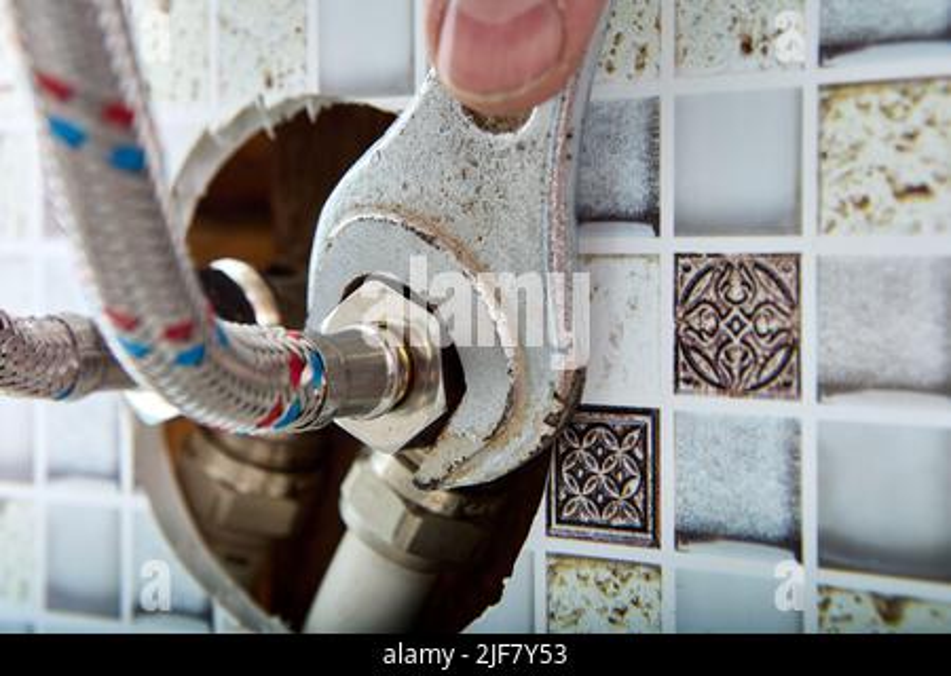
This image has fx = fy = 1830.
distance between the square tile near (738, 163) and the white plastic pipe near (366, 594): 0.110 m
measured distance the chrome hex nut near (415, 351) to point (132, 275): 0.071 m
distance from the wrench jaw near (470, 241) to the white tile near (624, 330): 0.029 m
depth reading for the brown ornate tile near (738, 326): 0.293 m
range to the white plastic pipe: 0.341 m
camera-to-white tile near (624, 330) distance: 0.301 m
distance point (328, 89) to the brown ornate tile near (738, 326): 0.089 m
